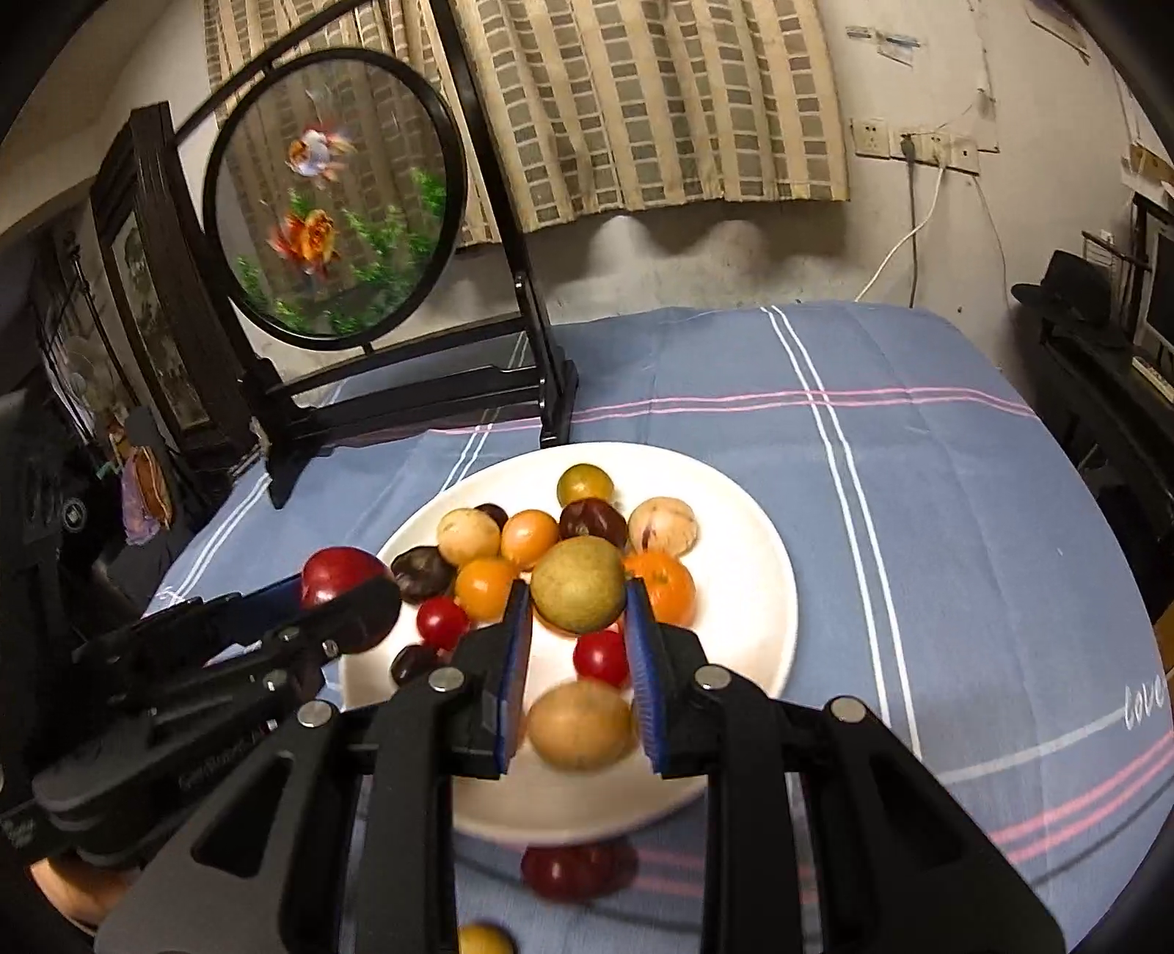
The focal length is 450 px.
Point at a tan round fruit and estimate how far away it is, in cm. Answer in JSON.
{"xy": [578, 585], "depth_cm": 11.0}
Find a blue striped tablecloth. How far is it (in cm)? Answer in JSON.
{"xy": [918, 478], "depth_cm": 23.9}
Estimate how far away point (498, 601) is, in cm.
23.8
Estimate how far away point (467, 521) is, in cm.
26.0
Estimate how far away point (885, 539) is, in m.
0.220
